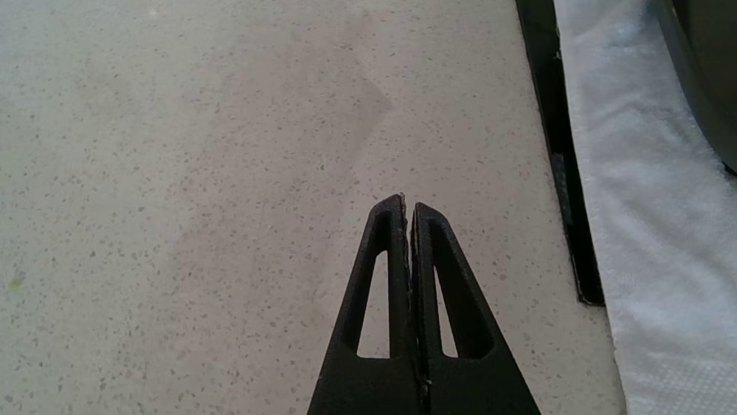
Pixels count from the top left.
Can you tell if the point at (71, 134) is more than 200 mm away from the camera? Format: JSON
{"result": true}
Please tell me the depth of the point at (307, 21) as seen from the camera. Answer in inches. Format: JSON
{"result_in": 17.9}
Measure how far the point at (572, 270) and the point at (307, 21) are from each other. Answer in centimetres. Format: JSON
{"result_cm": 32.0}
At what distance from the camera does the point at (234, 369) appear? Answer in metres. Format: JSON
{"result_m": 0.271}
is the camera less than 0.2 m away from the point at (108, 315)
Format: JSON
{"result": false}
